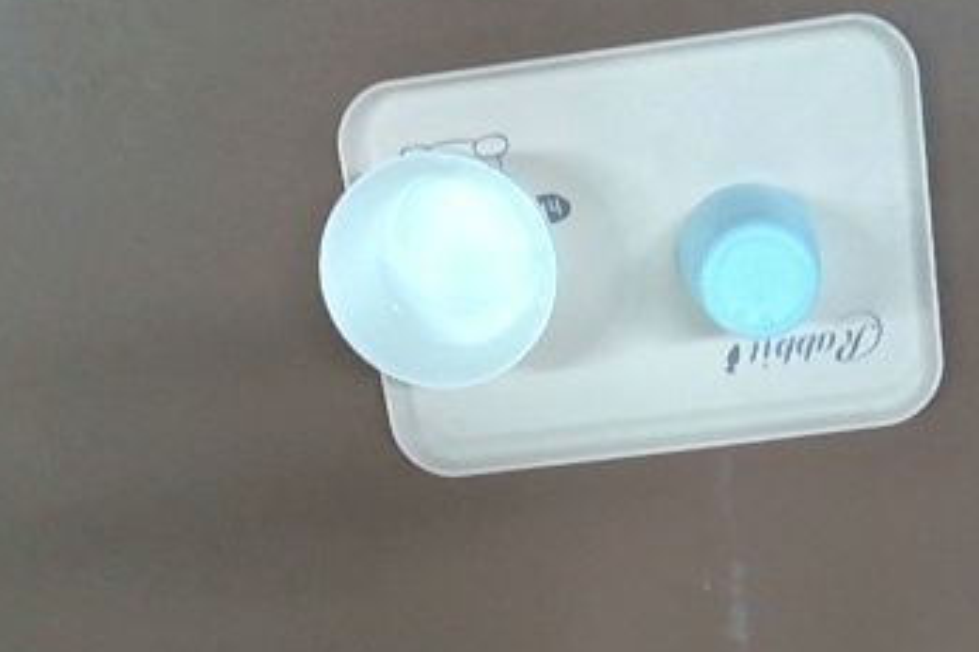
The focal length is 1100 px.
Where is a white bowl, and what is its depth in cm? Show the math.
Location: (441, 269)
Edge pixels: (438, 151), (438, 388)
Size in pixels = 388 - 151 = 237 px
Physical size ≈ 12.1 cm
Distance from the camera = focal length · physical size / size in pixels = 1100 · 12.1 / 237 = 56.2 cm
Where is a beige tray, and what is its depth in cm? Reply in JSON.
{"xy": [630, 410], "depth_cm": 61.0}
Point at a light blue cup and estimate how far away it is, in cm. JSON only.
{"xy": [751, 258], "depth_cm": 50.3}
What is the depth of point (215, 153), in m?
0.592
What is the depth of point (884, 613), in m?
0.629
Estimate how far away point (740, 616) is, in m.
0.633
